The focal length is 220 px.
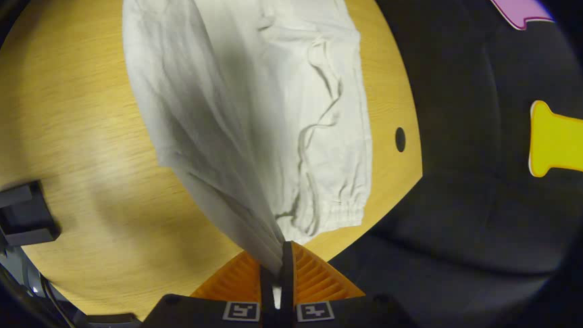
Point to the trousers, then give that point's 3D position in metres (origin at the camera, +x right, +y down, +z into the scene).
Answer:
(242, 71), at (-0.045, -0.099, 0.184)

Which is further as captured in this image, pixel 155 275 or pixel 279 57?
pixel 279 57

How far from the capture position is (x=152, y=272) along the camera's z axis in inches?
5.49

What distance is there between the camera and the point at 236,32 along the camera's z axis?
173 millimetres

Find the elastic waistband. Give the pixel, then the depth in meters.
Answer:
(340, 209), 0.269 meters

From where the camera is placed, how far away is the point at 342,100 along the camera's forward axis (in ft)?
0.90

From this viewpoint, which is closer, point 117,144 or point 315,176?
point 117,144

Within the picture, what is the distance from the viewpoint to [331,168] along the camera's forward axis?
0.26m

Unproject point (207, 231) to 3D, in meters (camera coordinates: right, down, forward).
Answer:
(-0.072, 0.069, 0.173)

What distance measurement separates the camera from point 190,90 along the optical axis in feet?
0.46

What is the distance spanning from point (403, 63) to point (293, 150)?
1.435 feet

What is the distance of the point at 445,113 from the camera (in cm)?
39.4

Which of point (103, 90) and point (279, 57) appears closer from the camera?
point (103, 90)

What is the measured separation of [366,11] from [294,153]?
0.41 metres

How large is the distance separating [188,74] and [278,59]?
11.0cm

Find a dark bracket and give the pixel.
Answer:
[20, 214]

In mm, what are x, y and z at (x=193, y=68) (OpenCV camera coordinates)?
(-75, -84, 141)

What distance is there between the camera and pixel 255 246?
116 mm

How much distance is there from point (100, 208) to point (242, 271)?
0.419 feet

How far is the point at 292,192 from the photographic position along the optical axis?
0.739 feet
